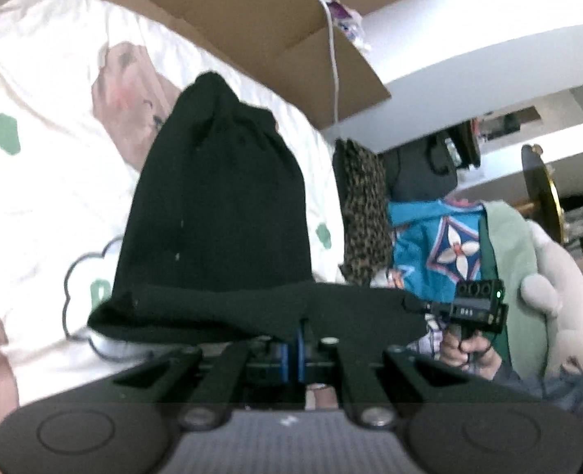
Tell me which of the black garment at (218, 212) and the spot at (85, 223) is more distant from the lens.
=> black garment at (218, 212)
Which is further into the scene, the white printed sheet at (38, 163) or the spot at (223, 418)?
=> white printed sheet at (38, 163)
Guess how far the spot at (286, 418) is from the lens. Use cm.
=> 5.5
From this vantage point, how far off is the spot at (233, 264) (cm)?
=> 34.1
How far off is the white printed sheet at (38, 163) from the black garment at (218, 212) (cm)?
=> 21.3
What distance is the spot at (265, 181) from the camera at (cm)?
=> 43.0
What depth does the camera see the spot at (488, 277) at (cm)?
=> 67.1
